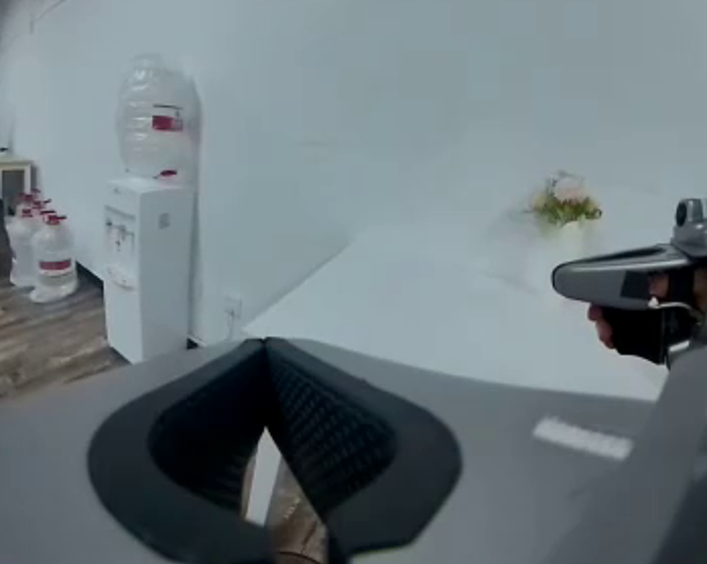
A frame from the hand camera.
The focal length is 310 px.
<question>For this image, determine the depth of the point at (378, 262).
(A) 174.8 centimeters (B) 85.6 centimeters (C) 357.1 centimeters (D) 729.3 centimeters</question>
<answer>B</answer>
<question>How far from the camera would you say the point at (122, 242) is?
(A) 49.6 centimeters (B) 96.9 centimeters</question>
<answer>B</answer>
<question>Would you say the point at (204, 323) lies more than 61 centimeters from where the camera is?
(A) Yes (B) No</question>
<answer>A</answer>
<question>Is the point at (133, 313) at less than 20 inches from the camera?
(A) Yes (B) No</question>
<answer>B</answer>
